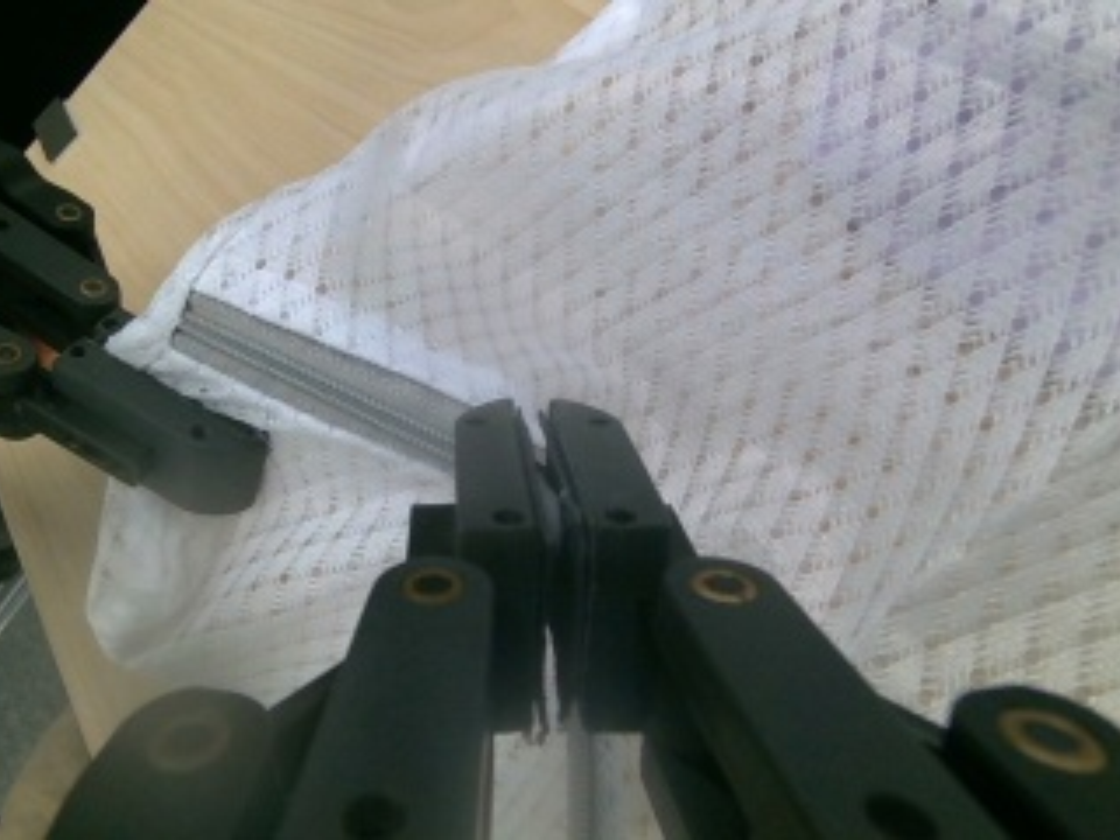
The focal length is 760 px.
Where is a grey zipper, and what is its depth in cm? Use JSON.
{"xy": [320, 386], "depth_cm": 14.3}
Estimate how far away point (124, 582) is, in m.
0.158
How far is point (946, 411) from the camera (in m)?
0.134
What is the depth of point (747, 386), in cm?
15.5
